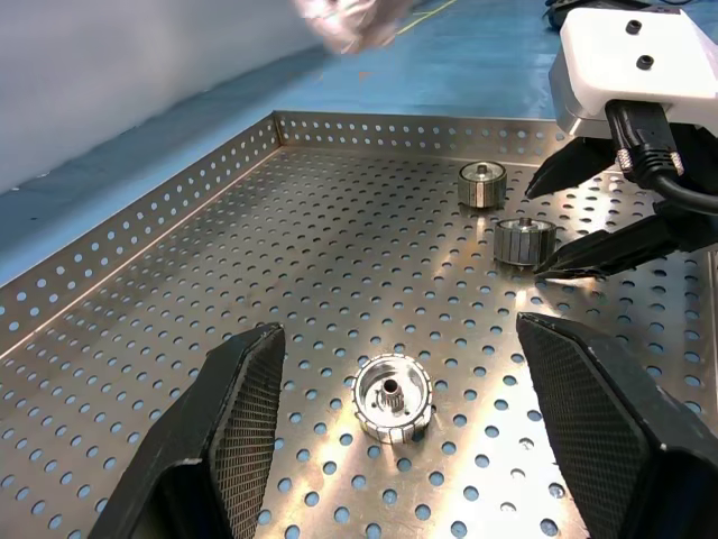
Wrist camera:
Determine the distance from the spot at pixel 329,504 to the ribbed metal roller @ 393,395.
5.2 centimetres
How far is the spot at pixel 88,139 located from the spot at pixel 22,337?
38.3 centimetres
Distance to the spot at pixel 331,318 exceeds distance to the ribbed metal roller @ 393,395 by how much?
6.5 centimetres
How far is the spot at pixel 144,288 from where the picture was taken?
31.5 centimetres
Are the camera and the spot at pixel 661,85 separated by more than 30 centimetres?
no
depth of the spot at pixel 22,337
29.4 centimetres
